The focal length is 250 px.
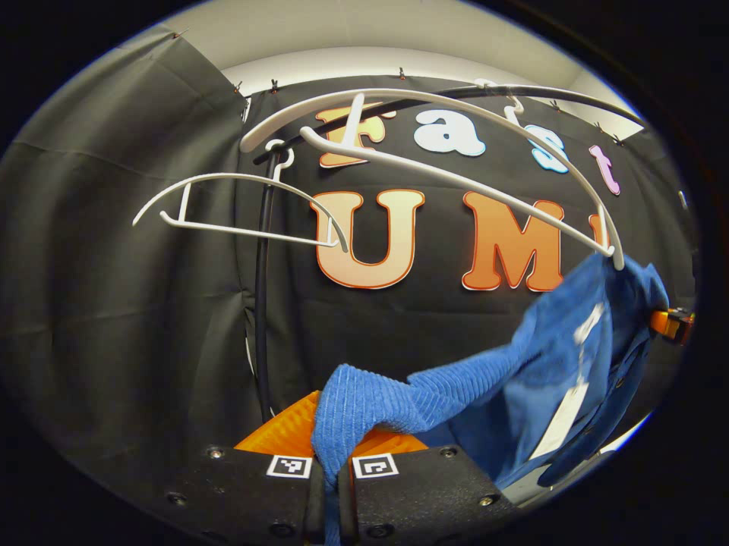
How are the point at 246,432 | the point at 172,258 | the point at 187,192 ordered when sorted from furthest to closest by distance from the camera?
the point at 246,432
the point at 172,258
the point at 187,192

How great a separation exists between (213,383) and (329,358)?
0.36 m

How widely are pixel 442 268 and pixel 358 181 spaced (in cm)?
37.3

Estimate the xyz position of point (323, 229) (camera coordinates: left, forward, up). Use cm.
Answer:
(11.9, 69.3, 14.6)

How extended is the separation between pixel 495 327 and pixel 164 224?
0.93 m

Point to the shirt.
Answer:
(371, 402)

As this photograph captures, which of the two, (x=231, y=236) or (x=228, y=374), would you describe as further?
(x=231, y=236)

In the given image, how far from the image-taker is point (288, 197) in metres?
0.72

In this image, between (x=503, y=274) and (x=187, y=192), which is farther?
(x=503, y=274)

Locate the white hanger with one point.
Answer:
(456,143)

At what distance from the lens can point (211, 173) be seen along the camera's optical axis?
612 millimetres

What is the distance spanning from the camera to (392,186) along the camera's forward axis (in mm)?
665

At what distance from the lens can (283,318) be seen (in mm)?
716

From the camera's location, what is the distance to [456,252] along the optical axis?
63.3cm

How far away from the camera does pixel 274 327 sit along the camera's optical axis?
0.71 meters

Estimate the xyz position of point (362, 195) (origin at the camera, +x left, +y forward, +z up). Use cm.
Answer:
(0.1, 67.6, 25.7)

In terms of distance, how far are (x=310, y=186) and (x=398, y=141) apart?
0.34m

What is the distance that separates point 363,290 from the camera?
0.68 m

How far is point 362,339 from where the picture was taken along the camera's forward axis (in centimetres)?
67.0
